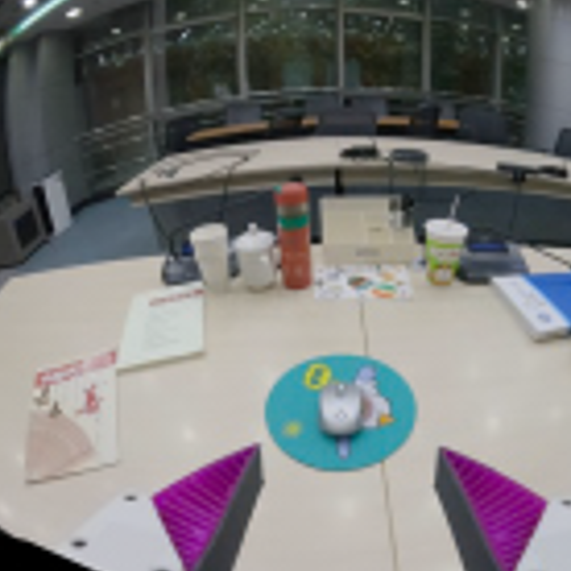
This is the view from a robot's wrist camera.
<question>In this picture, how far from the camera is the spot at pixel (482, 163)? No need to be exact.</question>
<answer>~1.8 m.</answer>
<question>What's the z-distance of the spot at pixel (444, 328) from the camera? No need to be exact.</question>
<answer>~0.6 m.</answer>
<question>Is the spot at pixel (155, 146) nearer the camera than the spot at pixel (498, 316), or is it the reverse?</question>
<answer>The spot at pixel (498, 316).</answer>
